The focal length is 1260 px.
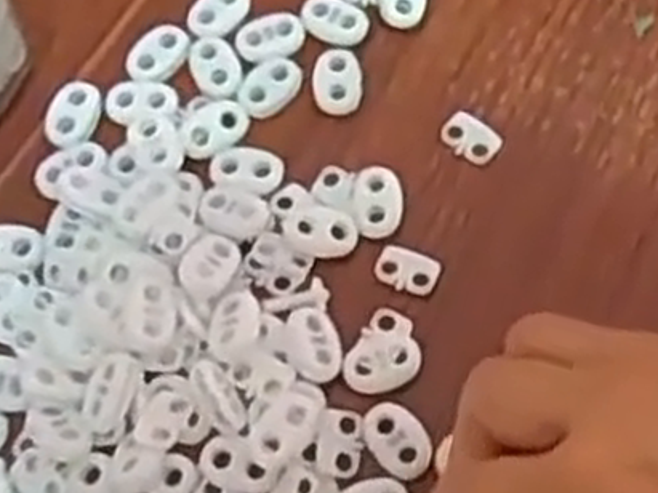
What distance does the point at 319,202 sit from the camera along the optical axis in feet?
1.29

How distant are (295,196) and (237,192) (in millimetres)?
18

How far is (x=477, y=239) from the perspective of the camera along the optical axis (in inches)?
15.11

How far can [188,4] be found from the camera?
421 millimetres

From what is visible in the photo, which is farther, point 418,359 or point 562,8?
point 562,8

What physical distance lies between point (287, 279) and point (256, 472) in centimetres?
5.8

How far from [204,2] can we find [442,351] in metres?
0.14

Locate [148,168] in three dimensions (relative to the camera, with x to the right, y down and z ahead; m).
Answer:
(-0.055, -0.024, 0.392)

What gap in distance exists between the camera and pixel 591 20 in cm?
41.0

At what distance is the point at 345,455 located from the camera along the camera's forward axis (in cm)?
36.2

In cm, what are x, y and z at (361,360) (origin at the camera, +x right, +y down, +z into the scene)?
(1.0, 3.3, 37.0)

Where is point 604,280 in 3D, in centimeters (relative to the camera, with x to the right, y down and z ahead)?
(8.3, 1.1, 37.7)

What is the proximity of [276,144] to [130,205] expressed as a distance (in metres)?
0.05

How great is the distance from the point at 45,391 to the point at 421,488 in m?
0.11

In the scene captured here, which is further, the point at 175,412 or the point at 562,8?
the point at 562,8

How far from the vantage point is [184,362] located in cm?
37.5

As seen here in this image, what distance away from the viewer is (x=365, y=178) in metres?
0.39

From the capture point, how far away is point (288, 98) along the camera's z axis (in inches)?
15.94

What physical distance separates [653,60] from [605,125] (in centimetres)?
3.0

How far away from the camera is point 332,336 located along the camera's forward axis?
0.37 meters
